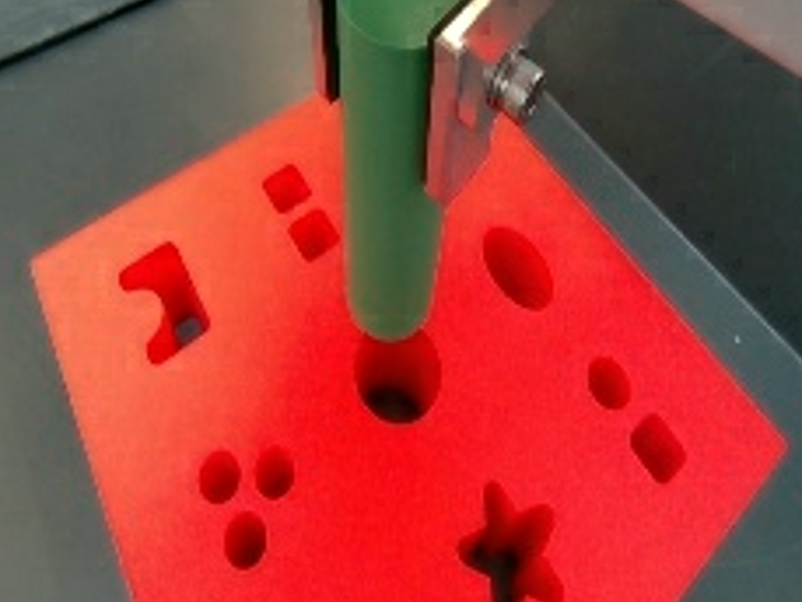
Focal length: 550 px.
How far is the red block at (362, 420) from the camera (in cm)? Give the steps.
Real size: about 24.0 cm
Edge pixels: (102, 502), (680, 321)
Size in pixels = sqrt((680 - 102)^2 + (502 - 321)^2) = 606 px
Distance = focal length * real size / size in pixels = 550 * 24.0 / 606 = 21.8 cm
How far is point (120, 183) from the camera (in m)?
0.316
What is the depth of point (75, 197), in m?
0.310
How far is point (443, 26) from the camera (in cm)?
11.2
